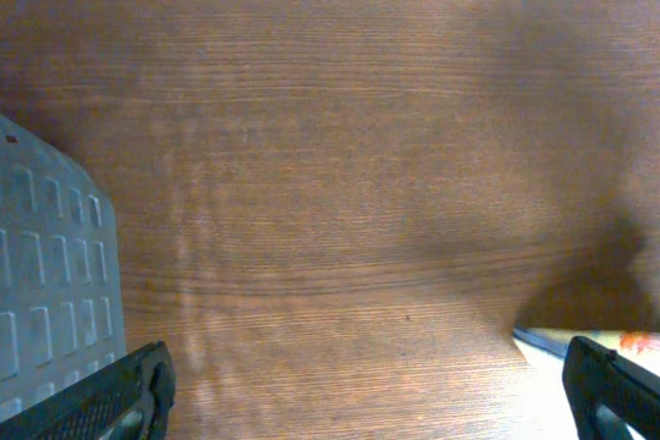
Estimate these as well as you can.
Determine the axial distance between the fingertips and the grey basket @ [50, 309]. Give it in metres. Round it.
About 0.10 metres
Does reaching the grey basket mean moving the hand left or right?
Left
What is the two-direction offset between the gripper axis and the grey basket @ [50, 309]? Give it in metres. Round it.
Left 0.17 metres, down 0.07 metres
